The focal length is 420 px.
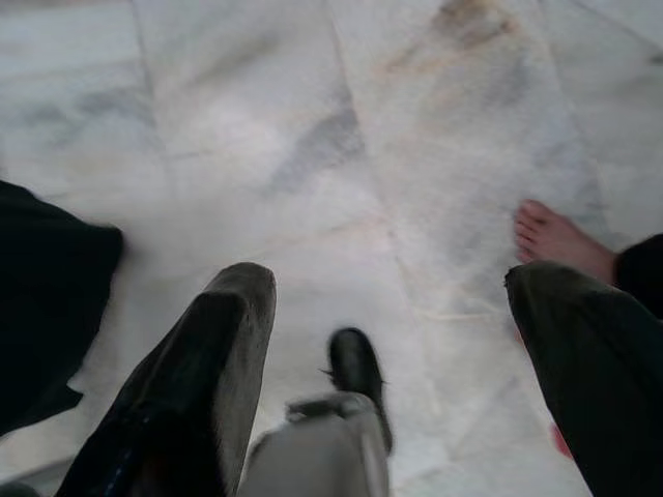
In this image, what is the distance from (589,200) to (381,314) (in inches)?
13.81

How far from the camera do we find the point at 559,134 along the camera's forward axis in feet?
2.03

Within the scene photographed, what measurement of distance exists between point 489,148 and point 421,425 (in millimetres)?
419

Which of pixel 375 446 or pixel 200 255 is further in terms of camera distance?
pixel 200 255

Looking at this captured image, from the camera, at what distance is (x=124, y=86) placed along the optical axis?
64.2 cm

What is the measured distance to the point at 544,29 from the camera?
2.044ft

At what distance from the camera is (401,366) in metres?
0.61

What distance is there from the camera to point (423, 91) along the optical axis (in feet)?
2.05

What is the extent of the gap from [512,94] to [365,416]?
52.7 cm

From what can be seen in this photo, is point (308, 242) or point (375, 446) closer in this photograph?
point (375, 446)

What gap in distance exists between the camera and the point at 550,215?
589mm

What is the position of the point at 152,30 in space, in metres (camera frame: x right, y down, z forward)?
(-0.274, -0.325, 0.642)

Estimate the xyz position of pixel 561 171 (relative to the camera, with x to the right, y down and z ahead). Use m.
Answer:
(0.341, -0.105, 0.618)

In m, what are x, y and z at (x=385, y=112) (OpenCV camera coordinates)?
(0.081, -0.194, 0.626)

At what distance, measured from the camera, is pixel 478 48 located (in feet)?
2.05

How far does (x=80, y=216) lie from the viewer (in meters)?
0.64

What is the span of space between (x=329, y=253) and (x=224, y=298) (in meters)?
0.55

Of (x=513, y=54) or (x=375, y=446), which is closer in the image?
(x=375, y=446)

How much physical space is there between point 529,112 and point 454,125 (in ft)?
0.37

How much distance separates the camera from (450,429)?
1.995 feet

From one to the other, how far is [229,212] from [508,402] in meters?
0.49
